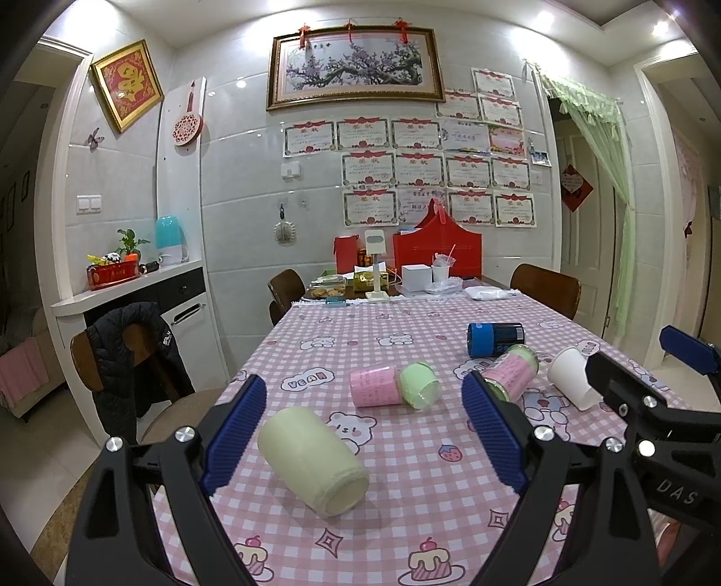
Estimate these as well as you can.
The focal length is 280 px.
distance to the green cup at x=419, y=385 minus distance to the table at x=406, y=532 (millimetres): 171
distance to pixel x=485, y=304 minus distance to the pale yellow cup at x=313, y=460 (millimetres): 622
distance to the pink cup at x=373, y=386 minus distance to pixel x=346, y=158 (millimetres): -928
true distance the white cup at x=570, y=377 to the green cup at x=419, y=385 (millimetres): 236
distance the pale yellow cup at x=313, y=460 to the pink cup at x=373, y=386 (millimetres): 174
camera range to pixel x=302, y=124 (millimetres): 1239
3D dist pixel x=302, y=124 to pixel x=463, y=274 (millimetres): 1141
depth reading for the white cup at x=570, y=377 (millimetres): 317
